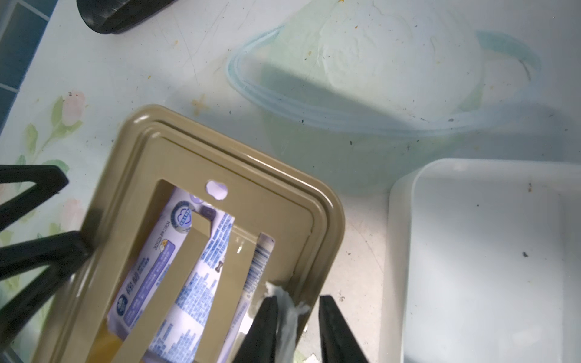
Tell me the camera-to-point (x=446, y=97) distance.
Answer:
The depth is 180 millimetres.
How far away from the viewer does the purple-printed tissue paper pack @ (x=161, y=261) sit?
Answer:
Close to 116 millimetres.
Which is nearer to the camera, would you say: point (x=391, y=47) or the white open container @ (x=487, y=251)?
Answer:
It looks like the white open container @ (x=487, y=251) is nearer.
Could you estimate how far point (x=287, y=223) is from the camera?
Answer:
Roughly 100 millimetres.
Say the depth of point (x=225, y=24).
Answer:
Its depth is about 234 millimetres.
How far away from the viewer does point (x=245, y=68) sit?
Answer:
It's about 224 millimetres away.
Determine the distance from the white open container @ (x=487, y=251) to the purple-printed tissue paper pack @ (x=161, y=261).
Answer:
approx 235 millimetres
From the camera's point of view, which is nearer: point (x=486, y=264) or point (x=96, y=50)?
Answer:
Pretty sure it's point (x=486, y=264).
